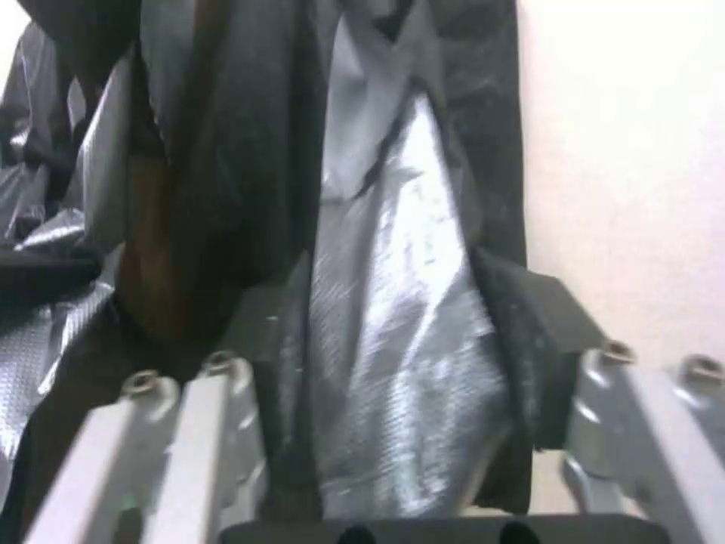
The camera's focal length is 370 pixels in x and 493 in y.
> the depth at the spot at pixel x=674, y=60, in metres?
0.197 m.
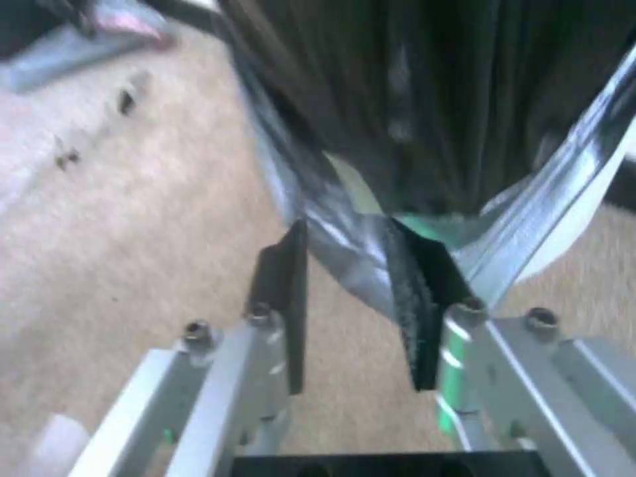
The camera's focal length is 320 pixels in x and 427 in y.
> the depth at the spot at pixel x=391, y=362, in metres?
0.371 m.
